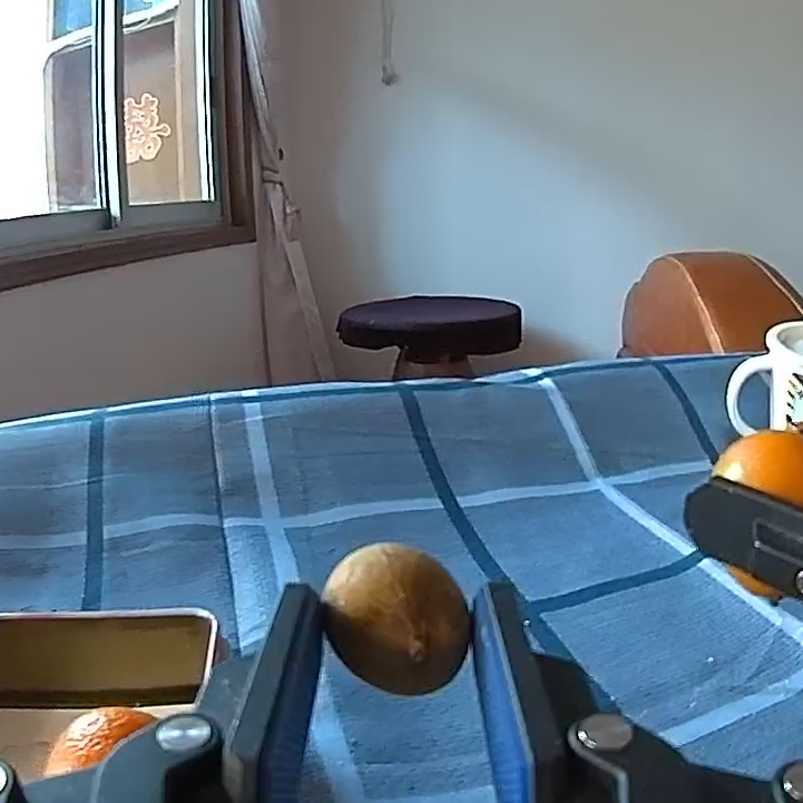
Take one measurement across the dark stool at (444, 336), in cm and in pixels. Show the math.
Physical size ≈ 57.3 cm
Edges: (341, 340), (522, 334)
Apparent size = √((522 - 341)² + (340 - 334)²) = 181 px
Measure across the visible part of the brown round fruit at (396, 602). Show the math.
Physical size ≈ 2.7 cm
Edges: (396, 545), (396, 693)
Apparent size = 693 - 545 = 148 px
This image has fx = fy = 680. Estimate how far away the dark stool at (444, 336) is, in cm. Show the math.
Distance from the camera = focal length × physical size / apparent size = 680 × 57.3 / 181 = 215.3 cm
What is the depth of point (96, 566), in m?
0.335
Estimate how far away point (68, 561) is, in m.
0.337
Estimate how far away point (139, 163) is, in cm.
188.5
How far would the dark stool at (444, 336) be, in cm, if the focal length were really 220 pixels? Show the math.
Distance from the camera = focal length × physical size / apparent size = 220 × 57.3 / 181 = 69.6 cm
